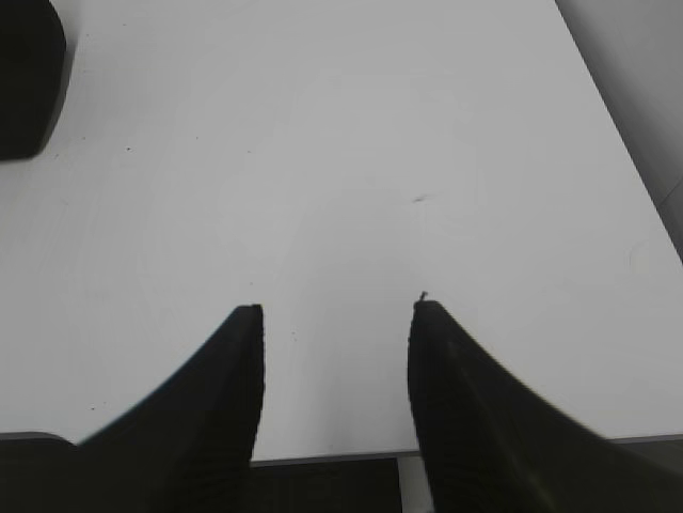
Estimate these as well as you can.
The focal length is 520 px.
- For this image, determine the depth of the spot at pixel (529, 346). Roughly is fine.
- 31 centimeters or so.
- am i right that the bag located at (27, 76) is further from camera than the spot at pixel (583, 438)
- yes
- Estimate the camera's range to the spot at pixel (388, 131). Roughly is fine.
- It's about 39 centimeters away.
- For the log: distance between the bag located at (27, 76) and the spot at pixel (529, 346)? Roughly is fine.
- About 39 centimeters apart.
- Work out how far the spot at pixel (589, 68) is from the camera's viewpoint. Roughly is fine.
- Maybe 47 centimeters.
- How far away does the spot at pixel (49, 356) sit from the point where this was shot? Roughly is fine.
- The depth is 31 centimeters.
